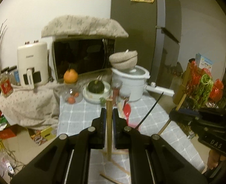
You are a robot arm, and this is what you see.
- Please report the distance between the lens and point x=141, y=84.
(a) 50 cm (b) 86 cm (c) 146 cm
- a
- What's the distance between the wooden chopstick @ x=109, y=129 and point x=75, y=143?
(a) 2 cm (b) 1 cm (c) 6 cm (d) 3 cm
- c
- Taking depth into account, what's the distance between point x=97, y=22 and point x=166, y=31?
(a) 51 cm (b) 73 cm (c) 25 cm (d) 35 cm
- a
- Depth ordering question: point x=168, y=46 in front of the wooden chopstick @ x=109, y=129 relative to the camera?
(a) Yes (b) No
- b
- Distance from camera to point x=95, y=130: does it exceed 10 cm?
(a) Yes (b) No
- b
- I want to know how far point x=97, y=22 is from the camera.
(a) 44 cm (b) 25 cm (c) 14 cm (d) 8 cm
- a
- Is point x=75, y=143 or is point x=166, y=31 the farther one from the camera?
(a) point x=75, y=143 (b) point x=166, y=31
- b
